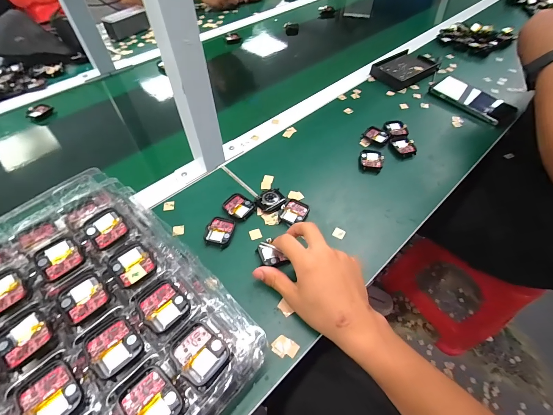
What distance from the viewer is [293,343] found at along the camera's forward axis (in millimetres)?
316

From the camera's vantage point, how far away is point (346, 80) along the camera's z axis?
65.3cm

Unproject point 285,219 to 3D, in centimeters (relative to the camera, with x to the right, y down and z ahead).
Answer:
(1.3, 1.8, 41.0)

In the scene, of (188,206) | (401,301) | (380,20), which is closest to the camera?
(188,206)

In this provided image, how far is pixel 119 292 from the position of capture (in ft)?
0.85

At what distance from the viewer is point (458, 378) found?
3.176 feet

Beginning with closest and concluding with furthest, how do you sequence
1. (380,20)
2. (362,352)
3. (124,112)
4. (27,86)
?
1. (362,352)
2. (27,86)
3. (124,112)
4. (380,20)

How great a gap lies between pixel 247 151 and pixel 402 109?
1.120 feet

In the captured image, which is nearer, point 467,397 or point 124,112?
point 467,397

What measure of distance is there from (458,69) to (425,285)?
2.620ft

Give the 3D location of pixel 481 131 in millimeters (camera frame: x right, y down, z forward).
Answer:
(393, -146, 536)

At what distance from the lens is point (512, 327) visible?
1.05 meters

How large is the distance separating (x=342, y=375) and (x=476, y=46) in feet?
2.75

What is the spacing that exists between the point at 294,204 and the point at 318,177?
8.0 cm

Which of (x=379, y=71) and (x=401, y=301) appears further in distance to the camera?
(x=401, y=301)

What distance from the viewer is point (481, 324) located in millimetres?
877

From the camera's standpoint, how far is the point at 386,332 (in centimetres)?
30.4

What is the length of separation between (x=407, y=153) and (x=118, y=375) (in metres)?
0.50

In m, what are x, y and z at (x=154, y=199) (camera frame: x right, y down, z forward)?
(-0.188, -0.013, 0.431)

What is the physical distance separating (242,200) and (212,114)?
0.13 m

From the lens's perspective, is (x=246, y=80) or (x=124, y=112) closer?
(x=124, y=112)

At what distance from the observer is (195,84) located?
1.194ft

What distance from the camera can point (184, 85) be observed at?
35.5 cm
